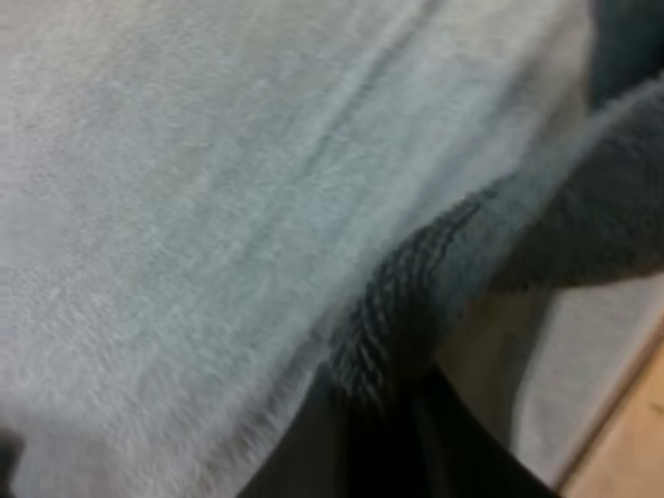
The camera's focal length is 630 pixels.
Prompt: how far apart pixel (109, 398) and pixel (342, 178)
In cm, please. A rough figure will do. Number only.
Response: 18

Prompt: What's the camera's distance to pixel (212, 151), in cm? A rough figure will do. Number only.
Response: 39

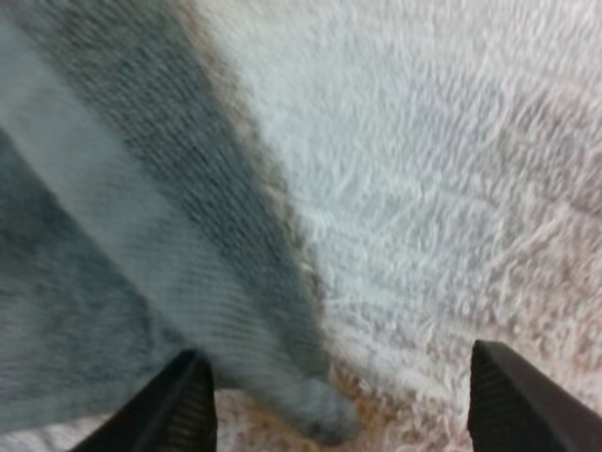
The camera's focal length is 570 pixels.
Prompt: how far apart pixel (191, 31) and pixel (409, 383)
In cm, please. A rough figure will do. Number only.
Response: 10

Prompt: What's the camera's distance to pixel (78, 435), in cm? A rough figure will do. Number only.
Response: 14

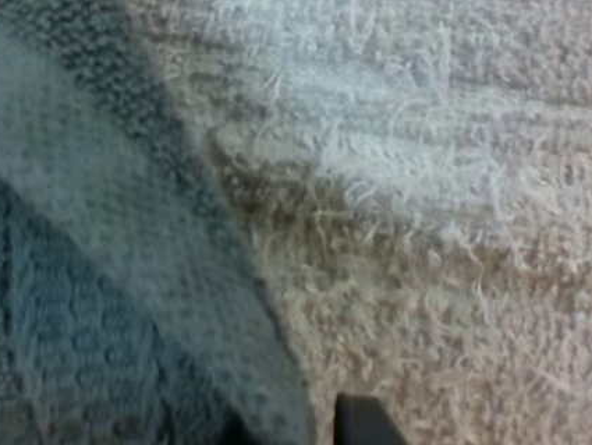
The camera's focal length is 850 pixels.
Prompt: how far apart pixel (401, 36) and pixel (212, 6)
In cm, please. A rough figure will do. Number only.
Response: 3

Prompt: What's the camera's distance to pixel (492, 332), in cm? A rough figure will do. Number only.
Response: 16

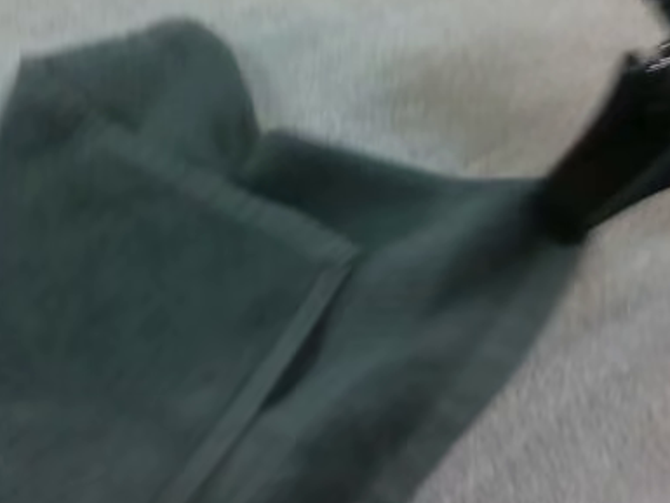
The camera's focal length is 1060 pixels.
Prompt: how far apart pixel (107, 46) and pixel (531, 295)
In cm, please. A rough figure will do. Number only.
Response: 21

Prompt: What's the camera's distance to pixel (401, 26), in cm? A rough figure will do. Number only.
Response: 52

